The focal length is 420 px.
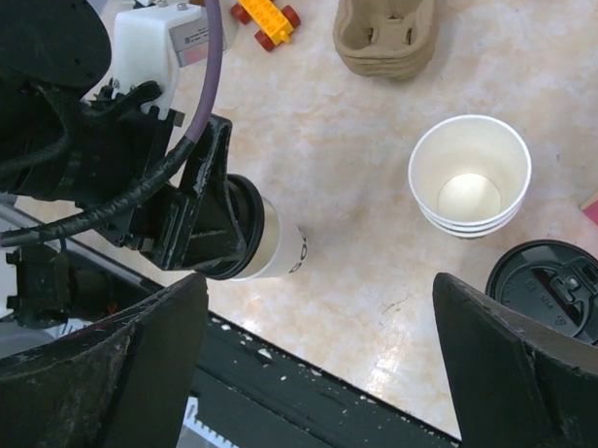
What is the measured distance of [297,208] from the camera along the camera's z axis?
0.516 metres

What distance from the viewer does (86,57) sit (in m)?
0.170

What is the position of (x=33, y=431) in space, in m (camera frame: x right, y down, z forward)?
(-0.038, 0.030, 0.063)

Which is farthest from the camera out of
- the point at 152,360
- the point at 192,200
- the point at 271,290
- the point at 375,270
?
the point at 271,290

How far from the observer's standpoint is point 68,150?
8.72 inches

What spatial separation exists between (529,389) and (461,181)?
0.368 m

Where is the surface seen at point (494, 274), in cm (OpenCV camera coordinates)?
(15.2, 4.0, 31.5)

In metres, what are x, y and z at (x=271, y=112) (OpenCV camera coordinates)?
(-0.035, -0.148, 0.558)

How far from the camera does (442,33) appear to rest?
0.488m

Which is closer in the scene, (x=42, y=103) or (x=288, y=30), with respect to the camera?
(x=42, y=103)

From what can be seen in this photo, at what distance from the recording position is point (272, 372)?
0.486 metres

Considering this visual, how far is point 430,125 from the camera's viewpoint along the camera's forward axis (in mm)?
472

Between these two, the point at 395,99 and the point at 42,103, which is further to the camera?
the point at 395,99

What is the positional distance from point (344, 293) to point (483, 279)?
15.1 cm

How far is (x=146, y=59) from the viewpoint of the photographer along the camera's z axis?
25.2 cm

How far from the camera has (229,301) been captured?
1.730 feet

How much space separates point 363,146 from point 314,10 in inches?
8.46

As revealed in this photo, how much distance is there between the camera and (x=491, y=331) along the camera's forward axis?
9.4 centimetres

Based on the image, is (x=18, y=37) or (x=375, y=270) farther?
(x=375, y=270)

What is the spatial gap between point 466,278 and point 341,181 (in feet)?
0.592

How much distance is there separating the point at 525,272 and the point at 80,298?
50.3 centimetres

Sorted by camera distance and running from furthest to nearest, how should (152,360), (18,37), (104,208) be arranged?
(104,208) → (18,37) → (152,360)

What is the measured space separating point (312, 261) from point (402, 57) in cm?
24.3
